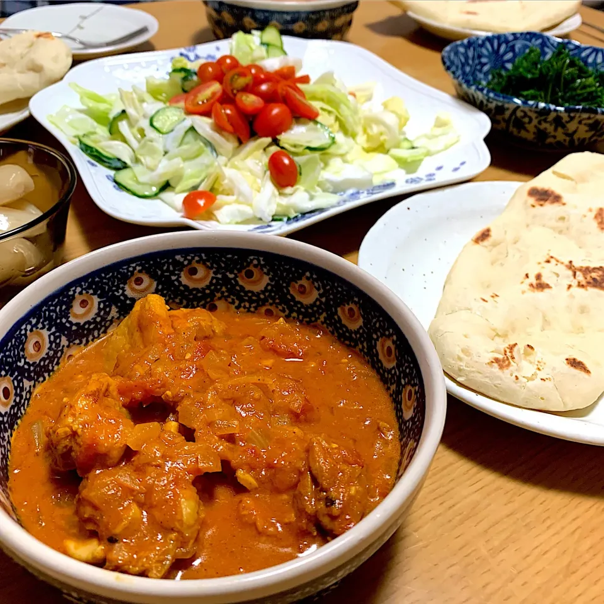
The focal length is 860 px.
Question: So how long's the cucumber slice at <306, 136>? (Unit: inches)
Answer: close to 1.4 inches

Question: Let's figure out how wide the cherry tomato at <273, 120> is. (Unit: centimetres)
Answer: The cherry tomato at <273, 120>: about 2.4 centimetres.

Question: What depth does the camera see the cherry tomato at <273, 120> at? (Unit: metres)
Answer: About 0.527 metres.

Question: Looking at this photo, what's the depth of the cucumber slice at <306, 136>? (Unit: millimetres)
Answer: I'd say 531 millimetres.

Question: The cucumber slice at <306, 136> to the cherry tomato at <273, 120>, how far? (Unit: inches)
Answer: I'd say 0.9 inches.

